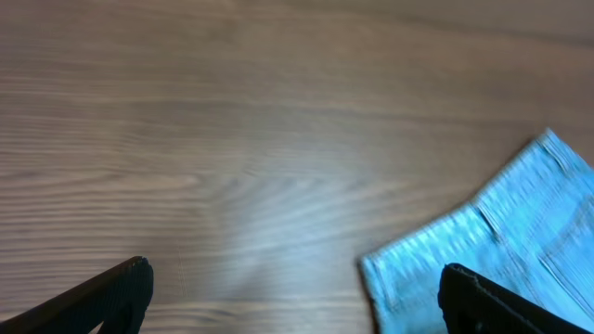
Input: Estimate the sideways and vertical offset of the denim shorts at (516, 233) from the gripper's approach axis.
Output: 26.7 centimeters right and 16.0 centimeters down
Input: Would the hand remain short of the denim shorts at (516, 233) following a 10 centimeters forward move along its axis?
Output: yes
